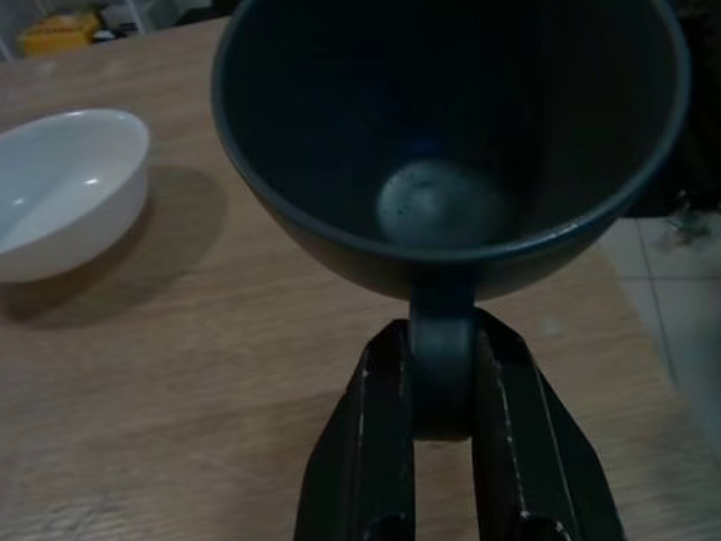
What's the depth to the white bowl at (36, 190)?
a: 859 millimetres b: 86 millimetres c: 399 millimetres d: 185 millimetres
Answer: c
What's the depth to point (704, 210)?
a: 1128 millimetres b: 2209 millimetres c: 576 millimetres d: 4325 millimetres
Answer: a
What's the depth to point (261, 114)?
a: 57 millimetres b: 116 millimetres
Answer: b
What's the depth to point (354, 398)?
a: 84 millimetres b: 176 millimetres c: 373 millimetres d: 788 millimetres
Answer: a
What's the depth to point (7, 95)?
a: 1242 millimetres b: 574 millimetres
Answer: b
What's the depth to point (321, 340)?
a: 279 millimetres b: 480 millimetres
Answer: a
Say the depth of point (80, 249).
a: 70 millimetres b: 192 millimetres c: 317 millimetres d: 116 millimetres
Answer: c
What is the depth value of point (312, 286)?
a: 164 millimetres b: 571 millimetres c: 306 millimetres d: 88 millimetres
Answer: c
